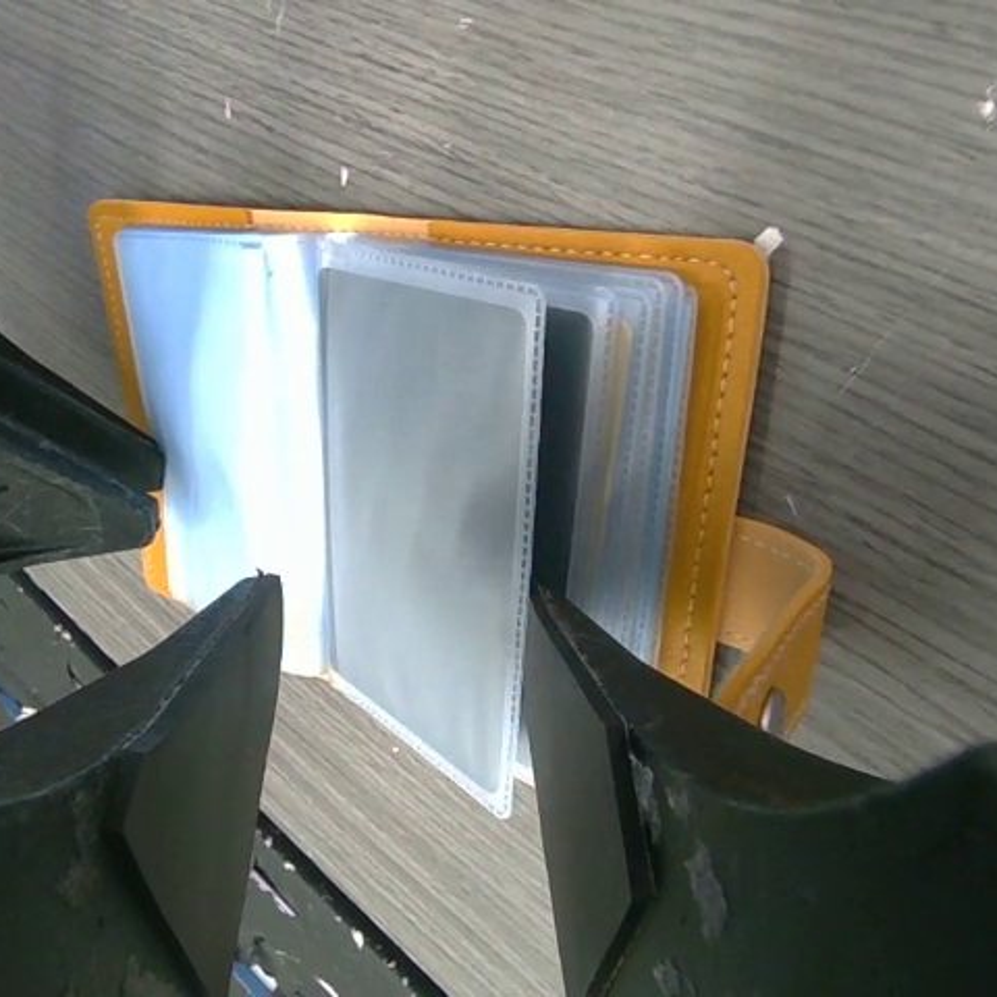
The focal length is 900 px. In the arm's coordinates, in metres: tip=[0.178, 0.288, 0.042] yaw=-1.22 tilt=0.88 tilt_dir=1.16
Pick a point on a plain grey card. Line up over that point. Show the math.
Plain grey card: at (433, 372)
Spot straight below the gripper: (449, 575)
Gap right in the image: about -0.002 m
Gap up in the image: about 0.037 m
Image right, in the arm's axes = (cos(yaw), sin(yaw)) = (cos(-1.22), sin(-1.22)) = (0.344, -0.939)
Image up, in the arm's axes = (-sin(yaw), cos(yaw)) = (0.939, 0.344)
Move = gap right * image right + gap up * image up = -0.002 * (0.344, -0.939) + 0.037 * (0.939, 0.344) = (0.034, 0.015) m
New position = tip + move = (0.178, 0.288) + (0.034, 0.015) = (0.212, 0.303) m
Length of the move = sqrt(0.034^2 + 0.015^2) = 0.037 m
Lined up before moving (within 0.02 m)? 0.037 >= 0.02, so no
